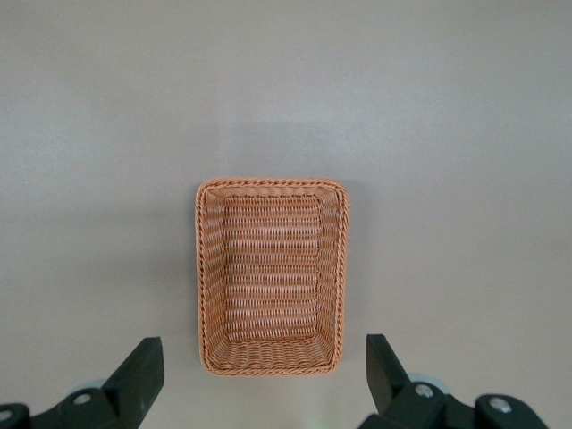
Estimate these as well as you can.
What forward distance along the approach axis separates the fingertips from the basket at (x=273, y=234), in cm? 44.6
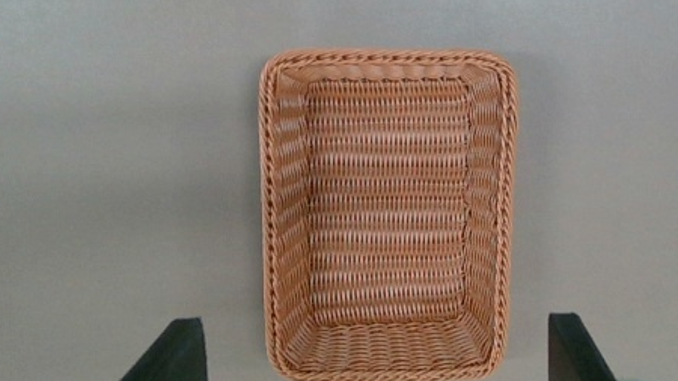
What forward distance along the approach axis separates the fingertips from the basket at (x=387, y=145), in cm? 44.6
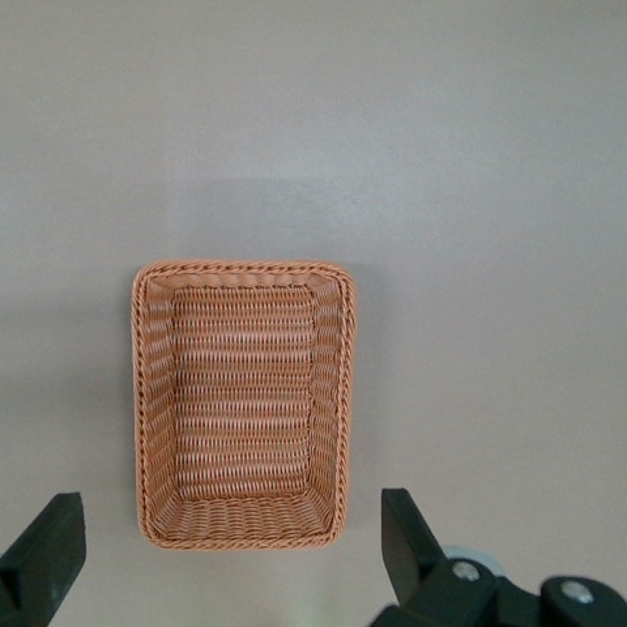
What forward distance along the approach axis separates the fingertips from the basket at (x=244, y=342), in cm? 44.7
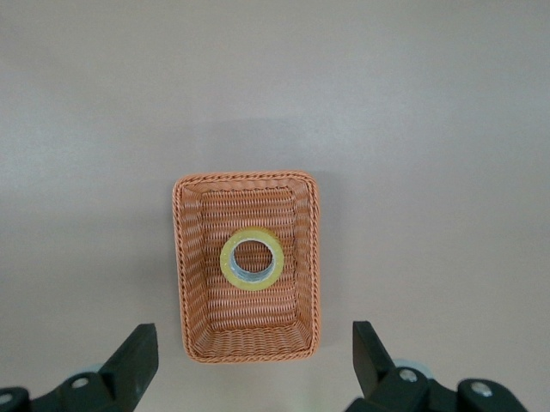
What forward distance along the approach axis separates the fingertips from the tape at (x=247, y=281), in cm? 41.8
